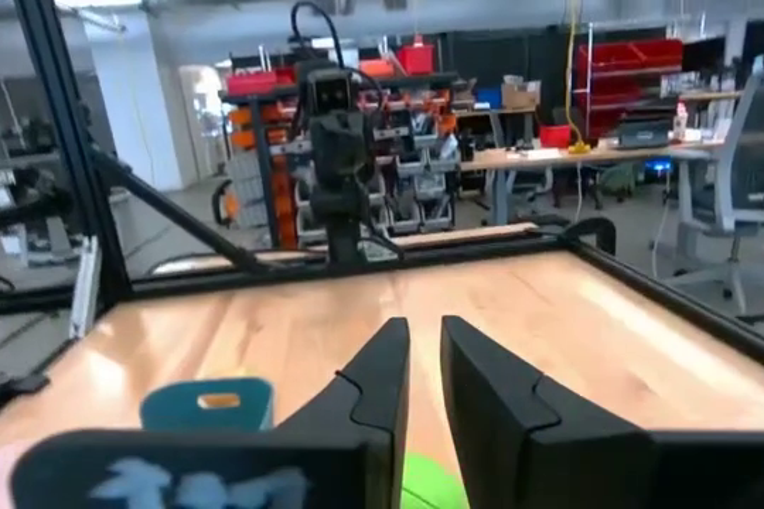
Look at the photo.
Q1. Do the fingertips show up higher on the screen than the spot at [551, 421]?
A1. yes

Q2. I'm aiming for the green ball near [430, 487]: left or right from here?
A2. right

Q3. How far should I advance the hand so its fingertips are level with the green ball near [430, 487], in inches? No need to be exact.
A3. 4 in

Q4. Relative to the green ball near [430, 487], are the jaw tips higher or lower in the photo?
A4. higher

